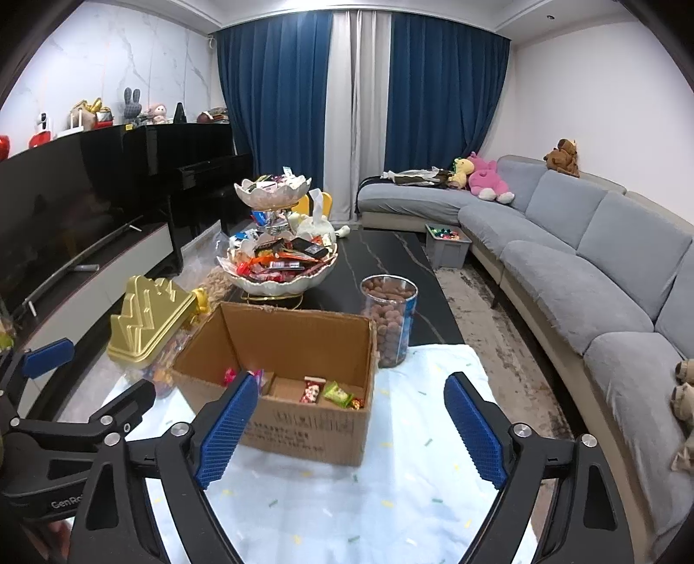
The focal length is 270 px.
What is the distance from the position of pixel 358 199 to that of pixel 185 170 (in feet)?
4.115

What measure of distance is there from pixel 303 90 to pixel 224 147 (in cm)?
96.9

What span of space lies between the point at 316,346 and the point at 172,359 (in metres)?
0.270

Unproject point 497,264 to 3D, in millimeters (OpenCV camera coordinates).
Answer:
(777, -182, 1266)

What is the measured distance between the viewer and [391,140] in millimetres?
2262

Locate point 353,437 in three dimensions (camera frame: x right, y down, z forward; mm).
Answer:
(3, 144, 252)

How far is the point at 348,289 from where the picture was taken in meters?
0.700

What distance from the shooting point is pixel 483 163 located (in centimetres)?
210.6

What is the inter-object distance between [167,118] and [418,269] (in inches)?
86.53

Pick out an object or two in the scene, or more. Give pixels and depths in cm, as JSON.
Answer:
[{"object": "red-and-white packet", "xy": [313, 389], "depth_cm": 39.4}, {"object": "green packet", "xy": [338, 394], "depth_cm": 38.7}]

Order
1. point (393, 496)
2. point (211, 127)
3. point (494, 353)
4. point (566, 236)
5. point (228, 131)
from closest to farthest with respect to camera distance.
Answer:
point (393, 496), point (494, 353), point (566, 236), point (211, 127), point (228, 131)

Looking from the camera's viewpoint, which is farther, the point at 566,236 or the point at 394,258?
the point at 566,236

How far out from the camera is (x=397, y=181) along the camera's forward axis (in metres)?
1.950

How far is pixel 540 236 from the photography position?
48.93 inches

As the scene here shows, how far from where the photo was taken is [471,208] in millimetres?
1626

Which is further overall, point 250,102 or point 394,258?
point 250,102

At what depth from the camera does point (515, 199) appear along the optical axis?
1818mm

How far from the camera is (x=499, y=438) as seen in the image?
0.073 m
